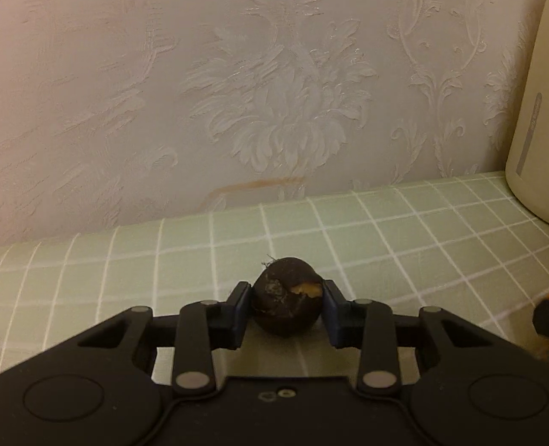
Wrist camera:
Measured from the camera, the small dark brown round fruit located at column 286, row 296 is 13.9cm away.
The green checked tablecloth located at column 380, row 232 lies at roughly 21.7cm from the camera.
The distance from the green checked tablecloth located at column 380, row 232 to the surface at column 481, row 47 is 20.1cm.
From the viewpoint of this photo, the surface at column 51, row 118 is 18.3cm away.
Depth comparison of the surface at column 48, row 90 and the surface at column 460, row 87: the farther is the surface at column 460, row 87.
